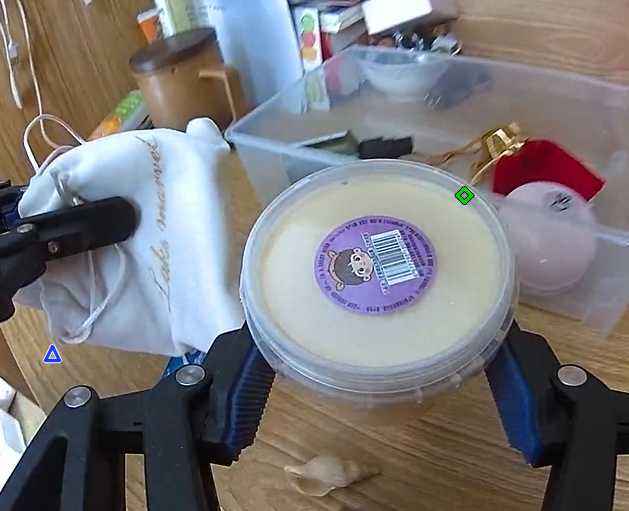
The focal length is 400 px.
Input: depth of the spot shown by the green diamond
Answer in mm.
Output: approx. 97 mm
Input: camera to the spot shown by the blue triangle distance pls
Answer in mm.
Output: approx. 251 mm
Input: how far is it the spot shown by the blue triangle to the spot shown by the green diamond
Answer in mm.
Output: approx. 300 mm
